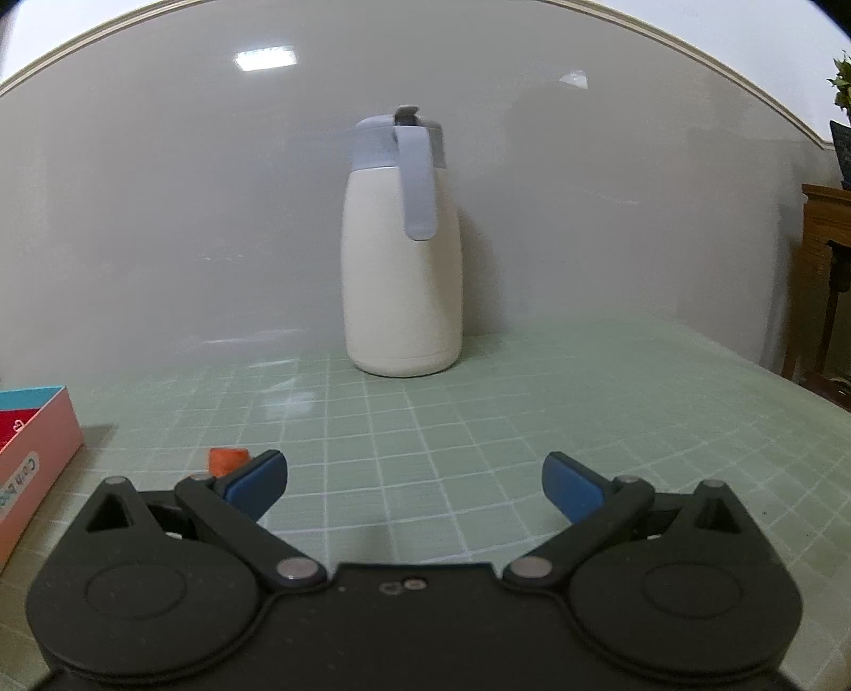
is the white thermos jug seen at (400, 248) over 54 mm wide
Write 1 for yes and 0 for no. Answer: 1
